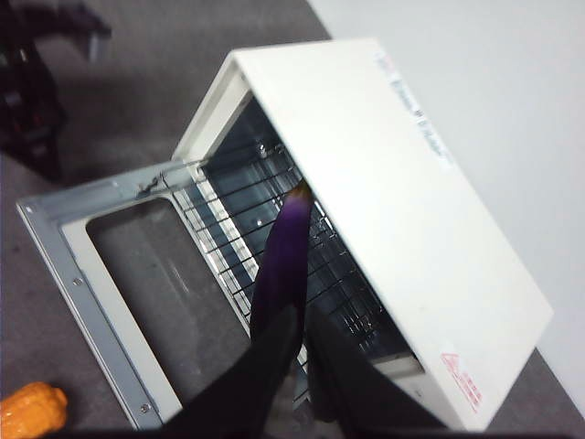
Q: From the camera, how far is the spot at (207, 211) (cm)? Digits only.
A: 46.0
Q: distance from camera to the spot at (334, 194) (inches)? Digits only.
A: 13.2
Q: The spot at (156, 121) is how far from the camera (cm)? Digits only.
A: 51.2
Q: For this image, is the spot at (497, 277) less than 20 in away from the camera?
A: Yes
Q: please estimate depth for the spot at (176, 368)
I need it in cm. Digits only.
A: 40.5
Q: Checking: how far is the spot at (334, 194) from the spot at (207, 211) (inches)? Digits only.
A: 7.1
